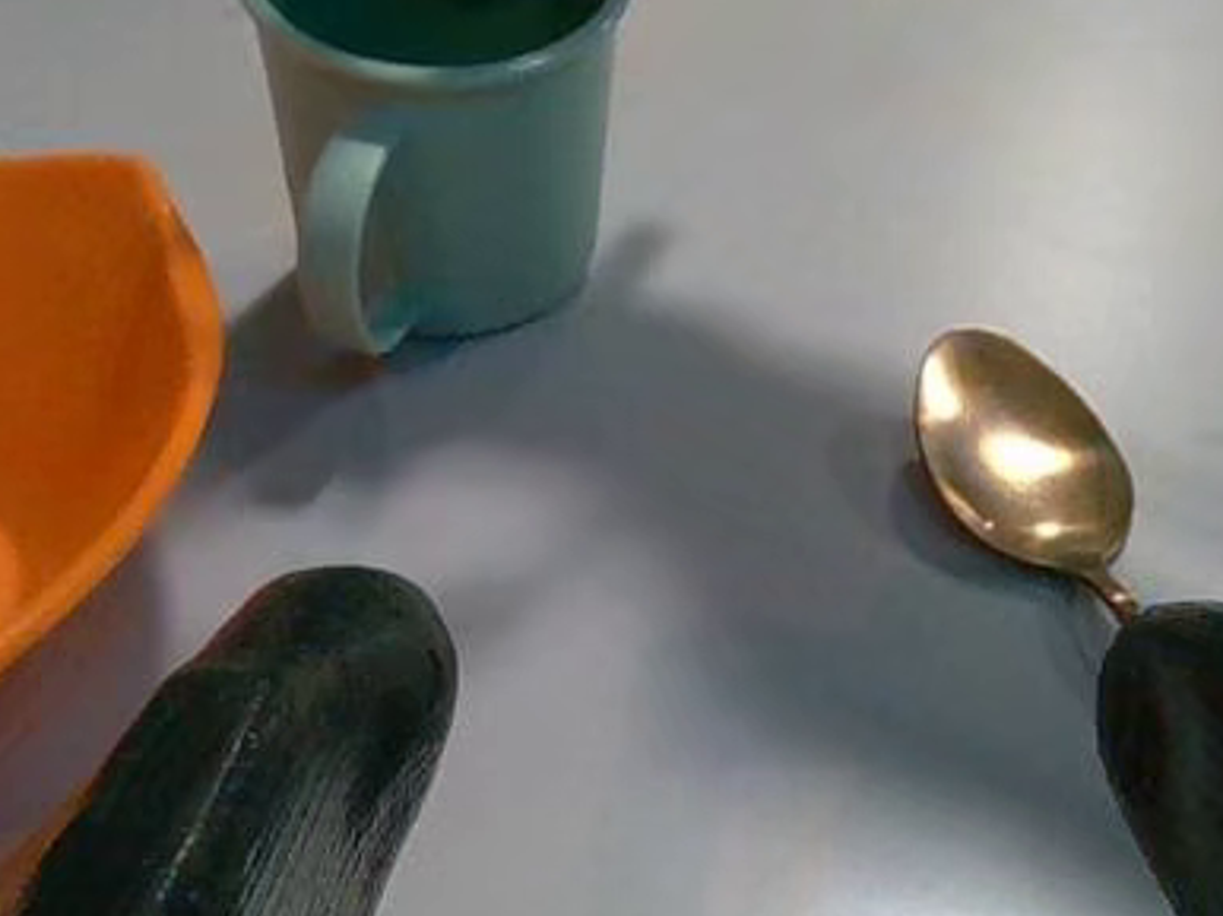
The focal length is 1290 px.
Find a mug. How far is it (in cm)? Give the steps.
Location: (435, 93)
Edges: (278, 129), (610, 62)
Size in pixels = √((610 − 278)² + (129 − 62)²) = 339 px
Real size ≈ 7.3 cm
Distance from the camera = focal length × real size / size in pixels = 1290 × 7.3 / 339 = 27.8 cm
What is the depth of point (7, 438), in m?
0.255
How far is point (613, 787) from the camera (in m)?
0.209
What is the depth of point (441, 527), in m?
0.255
